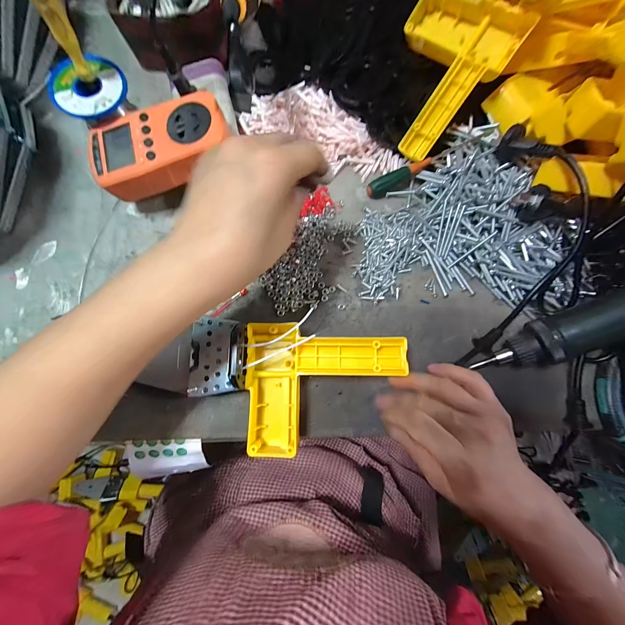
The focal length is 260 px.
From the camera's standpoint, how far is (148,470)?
25.6 cm

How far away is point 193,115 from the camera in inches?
9.35

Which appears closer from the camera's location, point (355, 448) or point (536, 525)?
point (536, 525)

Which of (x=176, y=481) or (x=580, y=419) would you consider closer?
(x=580, y=419)

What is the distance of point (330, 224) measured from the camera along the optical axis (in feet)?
0.966

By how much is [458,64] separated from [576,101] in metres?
0.114

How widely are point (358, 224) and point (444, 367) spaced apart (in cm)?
17.4

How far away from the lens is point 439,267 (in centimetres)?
29.3

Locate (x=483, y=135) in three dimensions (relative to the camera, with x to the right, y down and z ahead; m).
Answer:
(0.200, -0.207, 0.307)

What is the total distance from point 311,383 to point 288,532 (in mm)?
149

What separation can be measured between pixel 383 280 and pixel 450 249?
86 millimetres

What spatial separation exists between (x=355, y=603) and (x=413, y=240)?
318 millimetres

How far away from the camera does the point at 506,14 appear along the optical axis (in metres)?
0.257

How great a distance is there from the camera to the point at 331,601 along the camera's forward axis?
183 mm

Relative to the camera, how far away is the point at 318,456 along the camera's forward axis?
1.190 feet

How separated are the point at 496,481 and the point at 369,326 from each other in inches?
6.16

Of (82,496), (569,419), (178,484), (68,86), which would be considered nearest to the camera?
(68,86)

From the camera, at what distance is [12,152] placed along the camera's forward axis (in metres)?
0.257

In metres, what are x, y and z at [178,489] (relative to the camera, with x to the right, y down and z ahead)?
(-0.184, 0.243, 0.360)

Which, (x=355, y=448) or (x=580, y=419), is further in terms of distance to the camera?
(x=355, y=448)

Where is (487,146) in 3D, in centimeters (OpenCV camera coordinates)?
(19.9, -18.9, 29.9)

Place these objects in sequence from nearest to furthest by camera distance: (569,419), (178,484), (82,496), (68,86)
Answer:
1. (68,86)
2. (569,419)
3. (178,484)
4. (82,496)

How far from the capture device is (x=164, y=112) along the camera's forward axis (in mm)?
241
